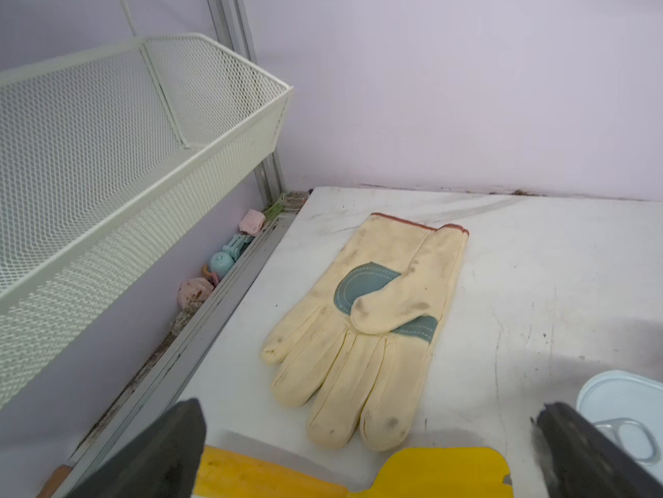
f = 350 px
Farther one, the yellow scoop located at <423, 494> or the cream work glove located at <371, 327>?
The cream work glove.
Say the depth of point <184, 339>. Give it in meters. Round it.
About 0.38 meters.
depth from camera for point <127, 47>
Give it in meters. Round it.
About 0.31 meters.
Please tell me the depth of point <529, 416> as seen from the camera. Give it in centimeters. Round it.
About 24 centimeters.
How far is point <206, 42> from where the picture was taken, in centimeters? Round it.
About 30 centimeters.
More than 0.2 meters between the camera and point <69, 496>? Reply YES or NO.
NO.
